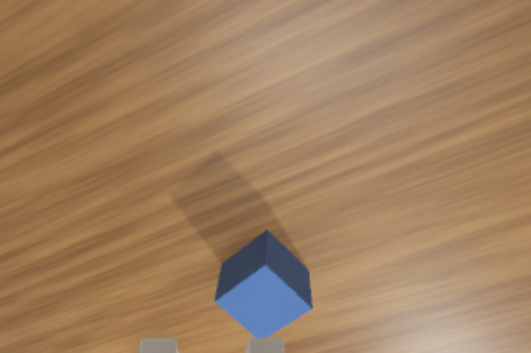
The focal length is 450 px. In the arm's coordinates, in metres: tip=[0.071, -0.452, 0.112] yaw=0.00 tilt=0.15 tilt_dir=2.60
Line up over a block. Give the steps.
Block: at (264, 286)
Where the gripper would land: (245, 160)
Offset right in the image ~ 0.013 m
Offset up in the image ~ -0.053 m
Image right, in the arm's axes = (cos(yaw), sin(yaw)) = (cos(0.00), sin(0.00)) = (1.000, 0.000)
Image up, in the arm's axes = (-sin(yaw), cos(yaw)) = (0.000, 1.000)
Move = offset right * image right + offset up * image up = 0.013 * (1.000, 0.000) + (-0.053) * (0.000, 1.000) = (0.013, -0.053) m
New position = tip + move = (0.071, -0.452) + (0.013, -0.053) = (0.084, -0.505) m
Length of the move = sqrt(0.013**2 + (-0.053)**2) = 0.055 m
Already lined up (within 0.02 m)? 0.055 >= 0.02, so no
